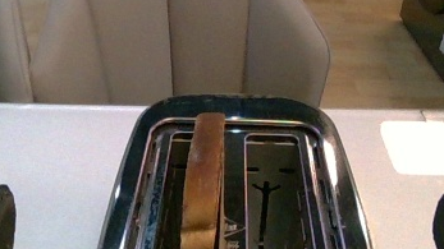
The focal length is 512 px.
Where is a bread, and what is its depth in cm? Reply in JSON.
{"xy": [201, 208], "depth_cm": 27.4}
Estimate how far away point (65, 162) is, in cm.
65.0
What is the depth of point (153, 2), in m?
0.898
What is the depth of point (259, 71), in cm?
91.5
